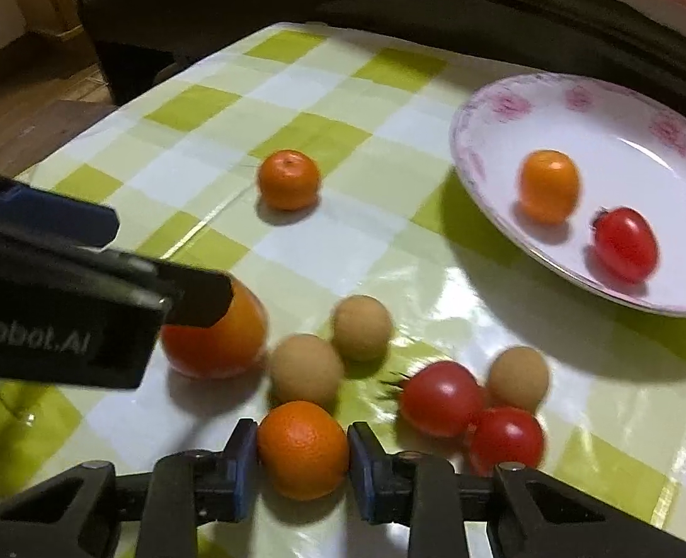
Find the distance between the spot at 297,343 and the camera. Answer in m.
Approximately 0.167 metres.
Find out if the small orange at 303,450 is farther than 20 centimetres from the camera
No.
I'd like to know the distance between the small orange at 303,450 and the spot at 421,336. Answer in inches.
Approximately 3.3 inches.
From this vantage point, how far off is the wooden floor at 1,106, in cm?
Approximately 102.4 centimetres.
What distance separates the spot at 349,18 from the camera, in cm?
Approximately 38.6 centimetres.
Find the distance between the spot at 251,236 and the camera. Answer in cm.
Approximately 23.2 centimetres.
